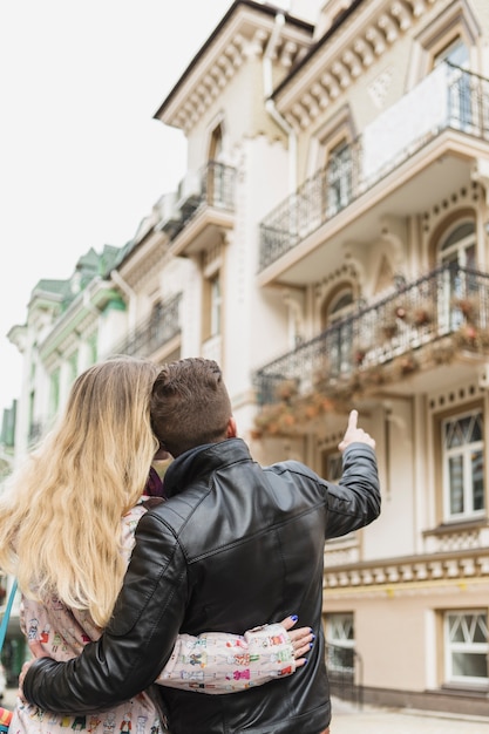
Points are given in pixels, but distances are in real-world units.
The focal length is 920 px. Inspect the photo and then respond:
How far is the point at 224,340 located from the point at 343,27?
22.2ft

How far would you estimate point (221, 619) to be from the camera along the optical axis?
2299 millimetres

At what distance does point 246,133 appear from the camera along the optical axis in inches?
795

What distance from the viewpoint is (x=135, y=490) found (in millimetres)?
2432

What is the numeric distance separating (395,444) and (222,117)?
9.84 m

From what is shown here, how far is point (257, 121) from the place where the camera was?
66.5 ft

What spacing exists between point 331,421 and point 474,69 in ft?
21.9

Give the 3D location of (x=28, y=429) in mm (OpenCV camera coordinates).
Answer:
(-9077, 2639, 38625)

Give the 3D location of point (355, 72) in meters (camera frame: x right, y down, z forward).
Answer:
(2.18, -5.77, 17.95)

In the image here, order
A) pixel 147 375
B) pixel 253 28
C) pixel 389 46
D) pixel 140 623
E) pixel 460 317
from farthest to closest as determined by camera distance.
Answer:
1. pixel 253 28
2. pixel 389 46
3. pixel 460 317
4. pixel 147 375
5. pixel 140 623

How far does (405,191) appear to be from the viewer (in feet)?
49.8

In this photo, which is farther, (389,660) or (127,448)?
(389,660)

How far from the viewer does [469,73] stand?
13789 millimetres

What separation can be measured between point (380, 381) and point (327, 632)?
5153 millimetres

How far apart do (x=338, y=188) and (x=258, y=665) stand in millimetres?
16424

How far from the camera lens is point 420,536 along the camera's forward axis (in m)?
14.8

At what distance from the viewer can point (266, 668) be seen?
2260mm

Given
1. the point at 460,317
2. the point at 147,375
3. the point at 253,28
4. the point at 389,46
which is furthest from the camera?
the point at 253,28

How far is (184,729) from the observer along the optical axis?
2.32 m

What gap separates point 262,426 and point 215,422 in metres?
15.1

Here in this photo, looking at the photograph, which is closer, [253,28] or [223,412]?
[223,412]

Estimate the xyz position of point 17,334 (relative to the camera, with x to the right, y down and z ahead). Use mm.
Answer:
(-10313, -1462, 41625)
